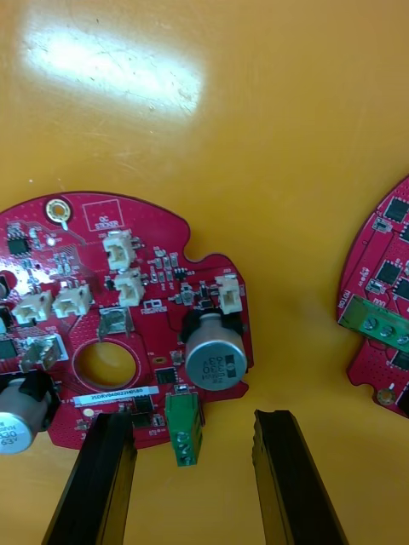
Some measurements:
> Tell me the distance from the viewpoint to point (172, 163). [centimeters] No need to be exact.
10 cm
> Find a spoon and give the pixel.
no spoon visible
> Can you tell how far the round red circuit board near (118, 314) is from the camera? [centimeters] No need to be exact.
10 cm
